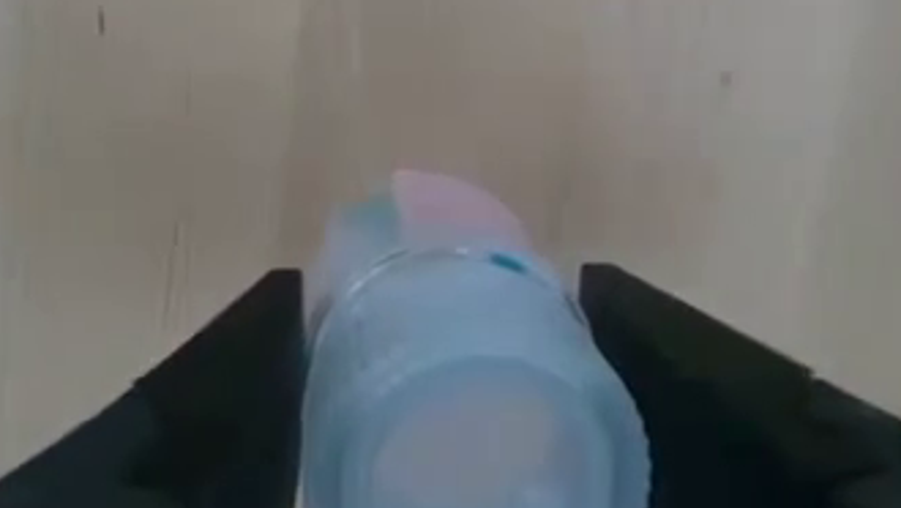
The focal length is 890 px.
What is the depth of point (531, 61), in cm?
14.9
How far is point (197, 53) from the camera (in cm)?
15.1
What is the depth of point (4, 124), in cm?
15.4
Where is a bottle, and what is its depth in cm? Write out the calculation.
Location: (457, 416)
Edge pixels: (301, 406), (634, 406)
Size in pixels = 634 − 301 = 333 px
Actual size ≈ 3.0 cm
Depth = focal length × actual size / size in pixels = 890 × 3.0 / 333 = 8.0 cm
